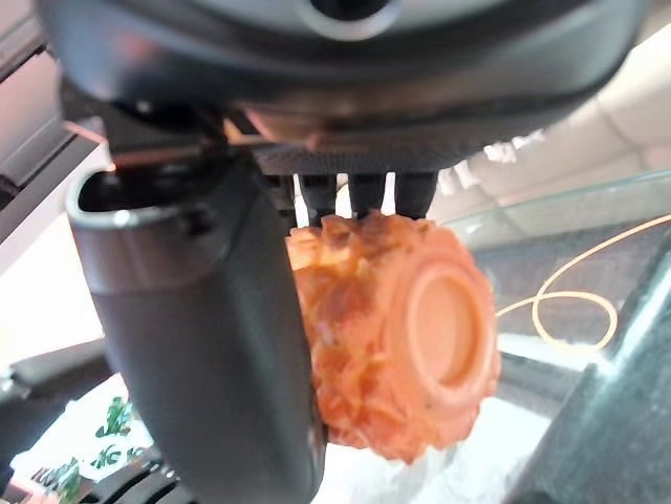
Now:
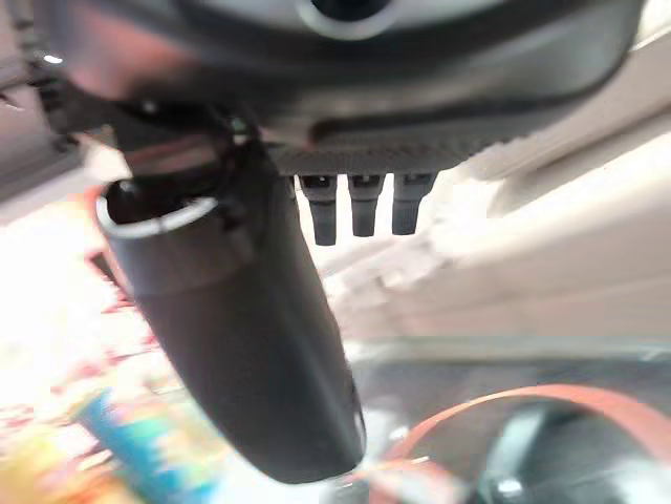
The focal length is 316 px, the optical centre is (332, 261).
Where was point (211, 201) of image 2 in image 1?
moved
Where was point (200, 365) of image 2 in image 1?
on the gripper
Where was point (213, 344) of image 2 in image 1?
on the gripper
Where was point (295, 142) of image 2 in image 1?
on the gripper
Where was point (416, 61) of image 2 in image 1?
on the gripper
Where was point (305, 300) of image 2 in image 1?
on the gripper
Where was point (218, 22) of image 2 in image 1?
on the gripper
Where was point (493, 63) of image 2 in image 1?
on the gripper
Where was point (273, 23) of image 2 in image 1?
on the gripper
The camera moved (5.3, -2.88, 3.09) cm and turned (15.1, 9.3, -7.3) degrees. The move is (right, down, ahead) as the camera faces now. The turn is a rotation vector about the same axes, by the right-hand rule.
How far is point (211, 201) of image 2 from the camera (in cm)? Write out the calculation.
Same point in image 1: it moved, so can't triangulate
Depth ≈ 5.3 cm
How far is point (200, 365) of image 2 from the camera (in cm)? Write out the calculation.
Same point in image 1: it moves with the camera, so can't triangulate
Depth ≈ 6.9 cm
